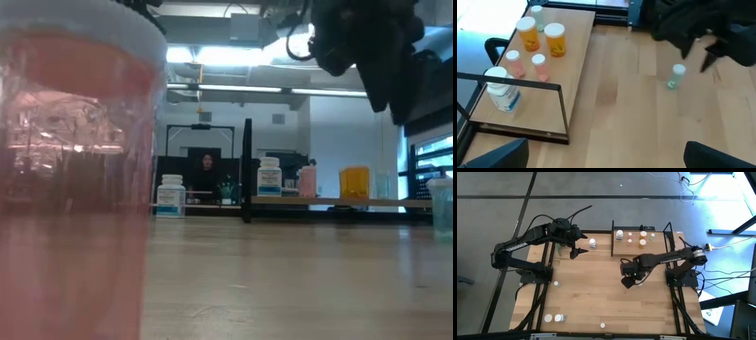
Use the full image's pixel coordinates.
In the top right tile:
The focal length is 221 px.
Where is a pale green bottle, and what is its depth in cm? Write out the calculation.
Location: (677, 75)
Opposite edges: (672, 89), (680, 64)
Size in pixels = √((680 - 672)² + (89 - 64)²) = 26 px
Real size ≈ 6.4 cm
Depth = focal length × real size / size in pixels = 221 × 6.4 / 26 = 54.4 cm
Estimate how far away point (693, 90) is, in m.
0.528
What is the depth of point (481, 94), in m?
0.476
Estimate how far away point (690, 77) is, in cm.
55.0
